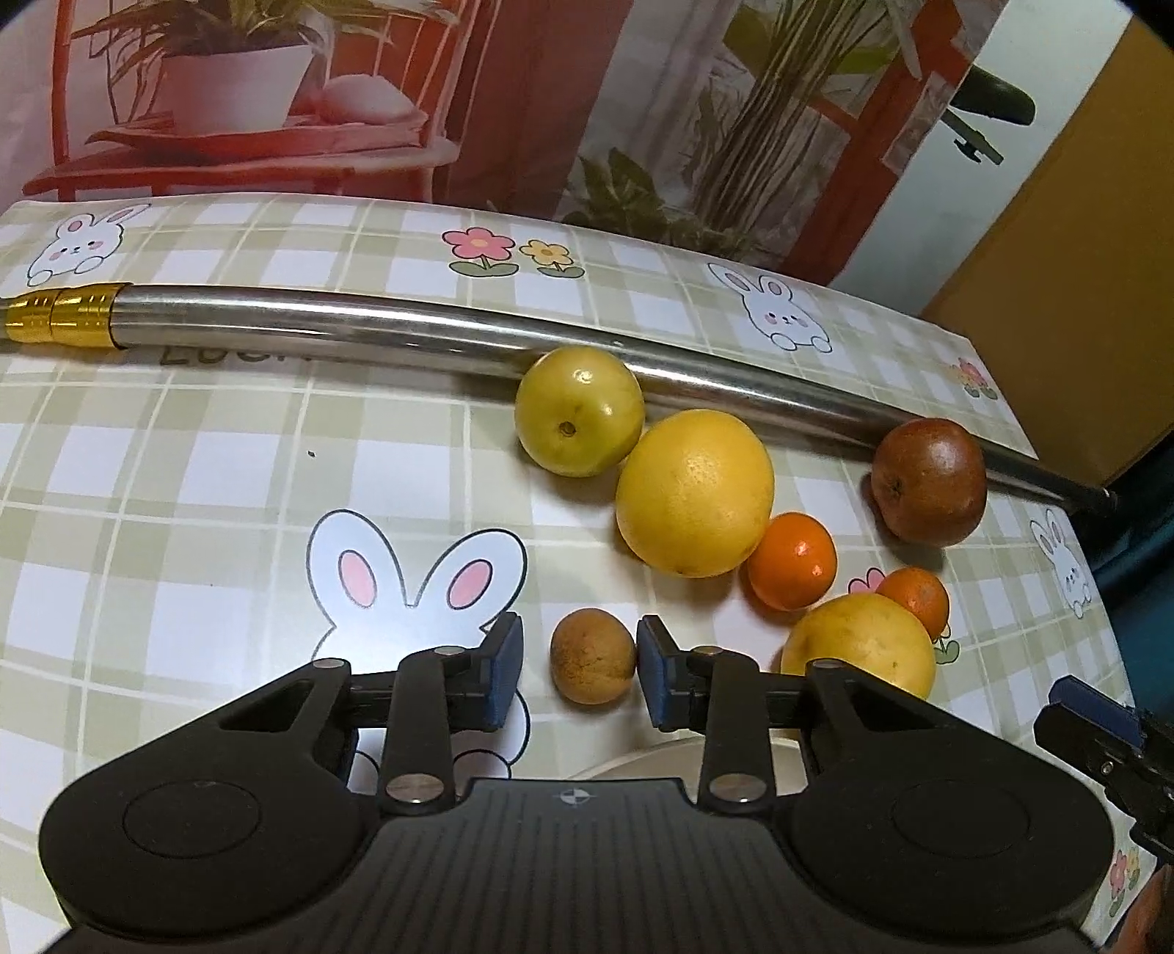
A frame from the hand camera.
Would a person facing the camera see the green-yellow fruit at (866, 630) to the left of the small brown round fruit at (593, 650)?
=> yes
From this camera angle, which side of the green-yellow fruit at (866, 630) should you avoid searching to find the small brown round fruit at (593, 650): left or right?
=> right
